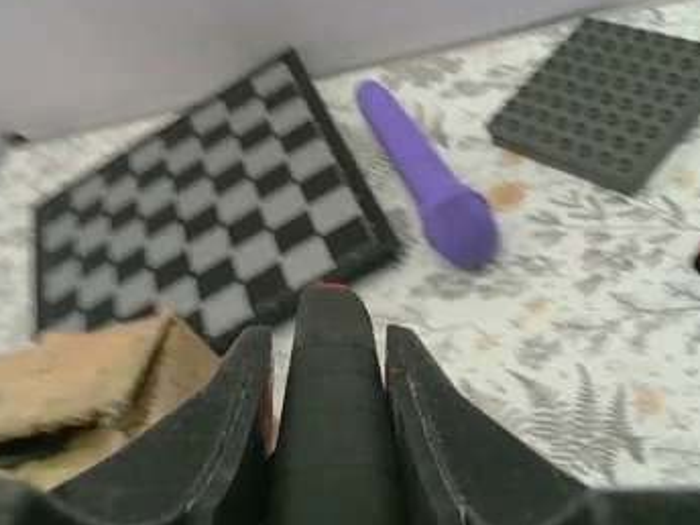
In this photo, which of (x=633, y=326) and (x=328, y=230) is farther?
(x=328, y=230)

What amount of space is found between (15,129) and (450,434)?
1.006m

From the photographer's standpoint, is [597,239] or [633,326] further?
[597,239]

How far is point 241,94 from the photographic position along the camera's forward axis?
0.775m

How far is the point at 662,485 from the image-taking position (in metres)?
0.417

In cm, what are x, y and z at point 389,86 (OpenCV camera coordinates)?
(3.6, -15.9, 71.8)

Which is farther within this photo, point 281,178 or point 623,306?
point 281,178

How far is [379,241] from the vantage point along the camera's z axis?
57.7 centimetres

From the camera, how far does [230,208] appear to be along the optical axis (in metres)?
0.673

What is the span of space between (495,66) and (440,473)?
0.628 m

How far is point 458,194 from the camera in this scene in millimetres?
535

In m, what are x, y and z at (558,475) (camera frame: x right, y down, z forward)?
(0.022, 0.022, 0.084)

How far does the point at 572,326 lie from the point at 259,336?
15.09 inches

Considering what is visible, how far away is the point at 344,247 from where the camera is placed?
590 mm

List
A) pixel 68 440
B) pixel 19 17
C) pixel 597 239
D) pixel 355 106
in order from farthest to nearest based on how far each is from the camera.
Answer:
pixel 19 17
pixel 355 106
pixel 597 239
pixel 68 440

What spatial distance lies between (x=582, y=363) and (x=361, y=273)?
175 mm

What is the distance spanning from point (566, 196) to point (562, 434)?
17.7 centimetres

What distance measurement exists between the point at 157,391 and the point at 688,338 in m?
0.307

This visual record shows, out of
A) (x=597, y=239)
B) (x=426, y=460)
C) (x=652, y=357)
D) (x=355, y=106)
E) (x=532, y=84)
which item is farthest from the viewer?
(x=355, y=106)

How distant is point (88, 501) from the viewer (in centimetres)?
7.2

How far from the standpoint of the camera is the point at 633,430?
17.26 inches

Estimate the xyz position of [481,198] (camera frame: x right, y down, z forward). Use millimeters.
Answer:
(88, -43, 539)

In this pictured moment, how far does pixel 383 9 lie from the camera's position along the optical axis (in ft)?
2.397
